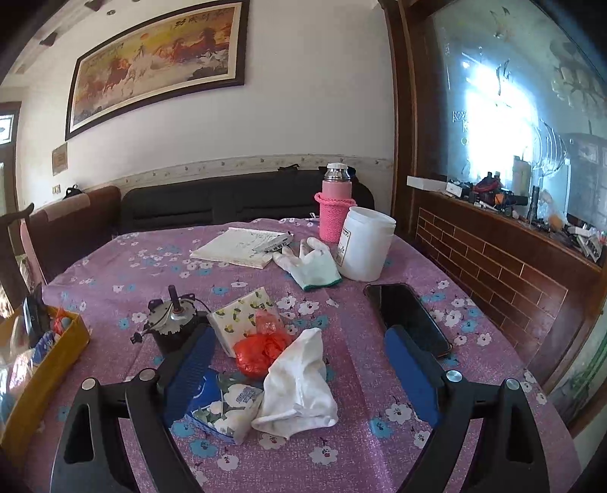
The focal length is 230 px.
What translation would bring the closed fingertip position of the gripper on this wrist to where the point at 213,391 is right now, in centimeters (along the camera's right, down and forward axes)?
(-7.3, 7.2, 3.5)

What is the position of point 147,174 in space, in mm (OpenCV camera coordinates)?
(-1221, -702, 1487)

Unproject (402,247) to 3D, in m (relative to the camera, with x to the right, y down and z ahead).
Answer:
(0.197, -0.028, 0.418)

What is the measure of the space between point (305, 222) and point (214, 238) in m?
0.254

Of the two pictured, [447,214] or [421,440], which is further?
[447,214]

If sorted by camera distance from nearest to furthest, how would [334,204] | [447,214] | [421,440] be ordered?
[421,440] → [334,204] → [447,214]

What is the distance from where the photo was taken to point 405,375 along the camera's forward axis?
8.2 cm

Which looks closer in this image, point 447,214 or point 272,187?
point 447,214

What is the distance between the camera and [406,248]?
1.349ft

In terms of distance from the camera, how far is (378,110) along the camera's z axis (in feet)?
4.834

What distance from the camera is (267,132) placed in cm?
149.5

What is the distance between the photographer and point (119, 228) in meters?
1.358

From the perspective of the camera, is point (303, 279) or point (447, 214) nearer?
point (303, 279)

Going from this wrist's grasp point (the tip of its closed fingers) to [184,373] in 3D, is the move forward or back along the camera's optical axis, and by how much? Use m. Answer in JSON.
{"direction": "back", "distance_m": 0.055}

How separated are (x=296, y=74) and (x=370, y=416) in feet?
6.271

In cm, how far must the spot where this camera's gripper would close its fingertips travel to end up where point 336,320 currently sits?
17.1

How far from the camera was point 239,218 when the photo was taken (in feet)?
4.729

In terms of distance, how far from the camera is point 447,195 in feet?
3.025

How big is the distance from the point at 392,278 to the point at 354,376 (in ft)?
0.702

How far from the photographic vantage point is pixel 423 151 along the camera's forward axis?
1.157 m

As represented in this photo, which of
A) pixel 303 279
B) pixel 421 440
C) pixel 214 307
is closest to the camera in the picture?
pixel 421 440

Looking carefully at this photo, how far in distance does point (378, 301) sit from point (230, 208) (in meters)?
1.319

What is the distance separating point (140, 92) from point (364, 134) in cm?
187.3

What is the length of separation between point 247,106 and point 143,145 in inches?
35.45

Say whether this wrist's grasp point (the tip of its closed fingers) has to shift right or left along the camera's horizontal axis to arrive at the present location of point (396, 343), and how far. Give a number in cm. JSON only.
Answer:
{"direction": "right", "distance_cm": 4.3}

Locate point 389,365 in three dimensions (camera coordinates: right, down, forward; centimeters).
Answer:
(9.5, 11.0, 21.9)

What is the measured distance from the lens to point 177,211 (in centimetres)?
141.1
